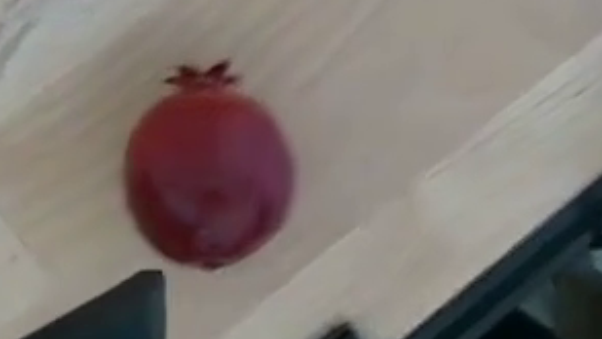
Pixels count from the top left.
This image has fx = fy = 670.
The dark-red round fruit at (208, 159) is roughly four centimetres across.
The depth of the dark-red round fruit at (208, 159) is seventeen centimetres.
